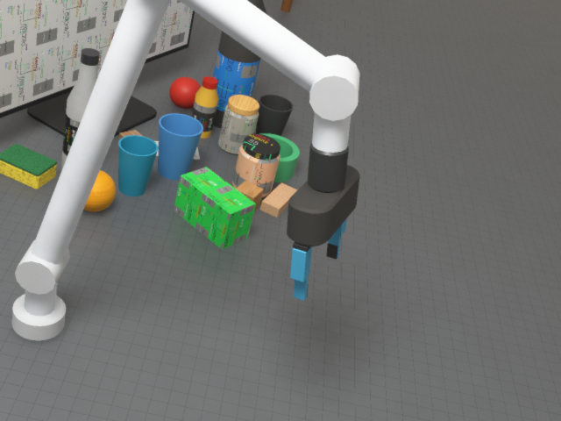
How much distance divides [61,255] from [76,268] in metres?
0.199

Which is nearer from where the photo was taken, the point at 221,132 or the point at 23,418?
the point at 23,418

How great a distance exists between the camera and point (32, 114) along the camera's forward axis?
61.35 inches

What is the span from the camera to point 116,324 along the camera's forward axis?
3.815 ft

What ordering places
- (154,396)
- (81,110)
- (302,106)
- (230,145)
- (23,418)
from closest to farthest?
(23,418), (154,396), (81,110), (230,145), (302,106)

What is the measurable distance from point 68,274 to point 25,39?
418 millimetres

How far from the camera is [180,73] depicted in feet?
6.119

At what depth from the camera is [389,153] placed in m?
1.776

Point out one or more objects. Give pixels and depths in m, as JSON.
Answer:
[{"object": "cup", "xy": [177, 146], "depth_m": 1.448}]

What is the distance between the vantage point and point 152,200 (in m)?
1.433

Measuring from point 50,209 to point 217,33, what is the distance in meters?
1.194

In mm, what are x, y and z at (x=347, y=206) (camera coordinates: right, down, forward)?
(81, -5, 979)

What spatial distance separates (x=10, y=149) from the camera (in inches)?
55.25

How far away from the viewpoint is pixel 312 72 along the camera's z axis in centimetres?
87.3

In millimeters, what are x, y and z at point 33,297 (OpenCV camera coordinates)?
(-326, 115, 1076)

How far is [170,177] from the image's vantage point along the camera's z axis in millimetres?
1496

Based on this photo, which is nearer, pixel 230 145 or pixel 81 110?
pixel 81 110

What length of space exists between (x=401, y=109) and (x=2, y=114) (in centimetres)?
97.2
